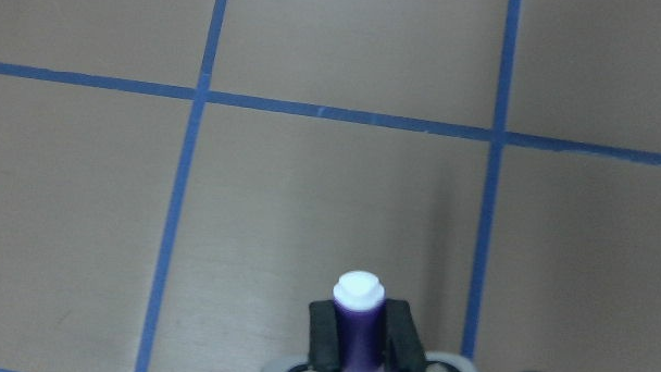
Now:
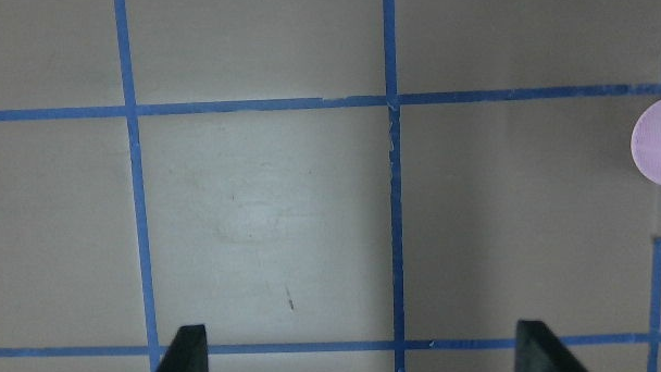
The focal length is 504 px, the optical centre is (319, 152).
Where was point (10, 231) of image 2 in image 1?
out of view
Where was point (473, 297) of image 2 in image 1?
out of view
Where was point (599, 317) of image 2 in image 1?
out of view
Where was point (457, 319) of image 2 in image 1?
out of view
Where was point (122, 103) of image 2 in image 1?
out of view
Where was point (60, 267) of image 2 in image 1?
out of view
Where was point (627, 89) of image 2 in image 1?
out of view
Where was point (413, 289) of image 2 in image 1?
out of view
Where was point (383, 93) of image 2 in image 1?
out of view
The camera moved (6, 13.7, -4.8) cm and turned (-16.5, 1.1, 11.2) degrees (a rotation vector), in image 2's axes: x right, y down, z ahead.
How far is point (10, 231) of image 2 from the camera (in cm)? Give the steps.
Same point in image 1: out of view, so can't triangulate
Depth ≈ 48.9 cm
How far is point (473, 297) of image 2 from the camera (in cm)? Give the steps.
Same point in image 1: out of view, so can't triangulate
Depth ≈ 48.0 cm
